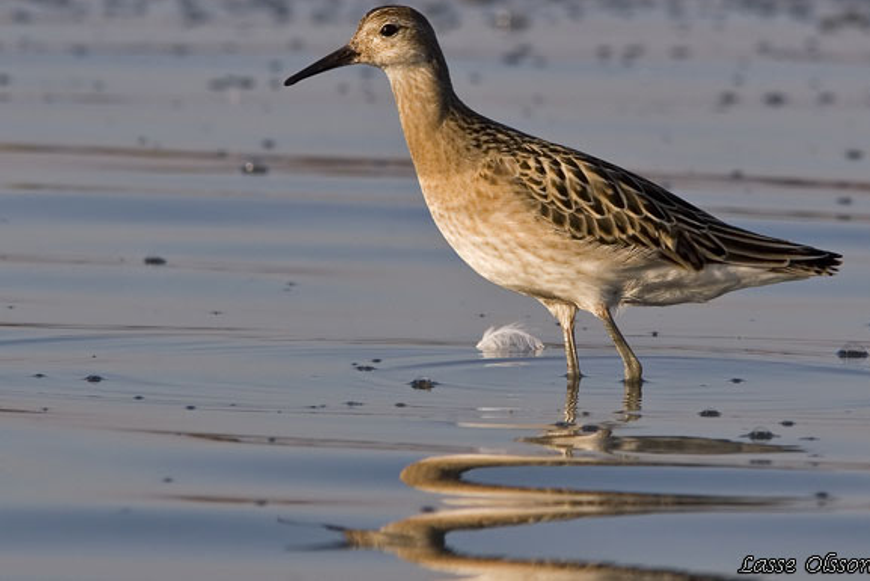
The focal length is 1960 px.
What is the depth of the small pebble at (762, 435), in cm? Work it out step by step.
Edge pixels: (741, 435), (778, 435)
Real span: about 15.5 cm
Span in the image = 778 - 741 = 37 px
Distance = focal length * real span / span in the image = 1960 * 15.5 / 37 = 821.1 cm
